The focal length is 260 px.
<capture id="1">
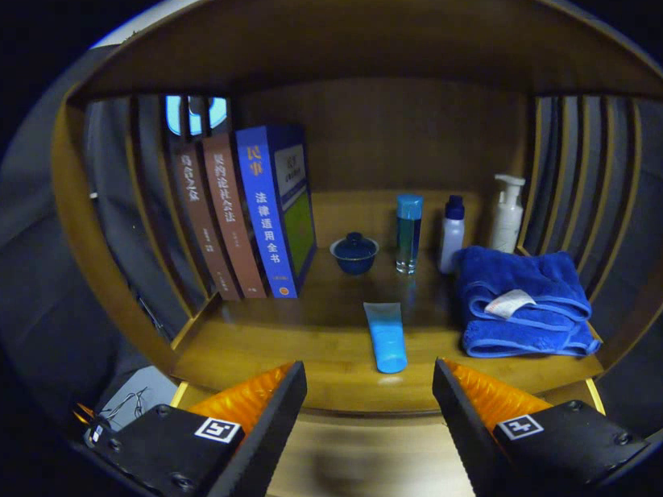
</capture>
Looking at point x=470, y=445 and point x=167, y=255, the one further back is point x=167, y=255.
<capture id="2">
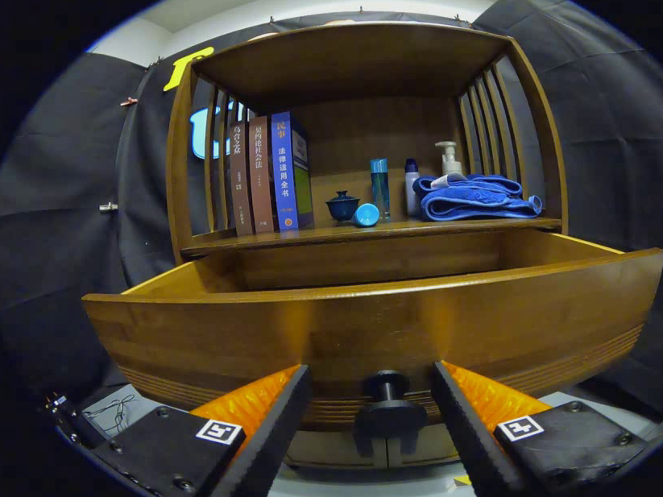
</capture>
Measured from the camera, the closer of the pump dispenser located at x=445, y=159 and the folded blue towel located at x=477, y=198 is the folded blue towel.
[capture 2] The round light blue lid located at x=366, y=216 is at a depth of 13.3 inches.
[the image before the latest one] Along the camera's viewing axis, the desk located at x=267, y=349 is 11.1 inches out.
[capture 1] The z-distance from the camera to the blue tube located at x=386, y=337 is 10.3 inches.
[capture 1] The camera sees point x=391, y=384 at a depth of 8.6 inches.
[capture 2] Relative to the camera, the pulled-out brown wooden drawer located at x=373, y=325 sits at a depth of 5.3 inches.
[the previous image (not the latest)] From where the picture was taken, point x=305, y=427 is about 7.4 inches away.
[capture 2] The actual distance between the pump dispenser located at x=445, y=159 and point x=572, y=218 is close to 22.1 inches.
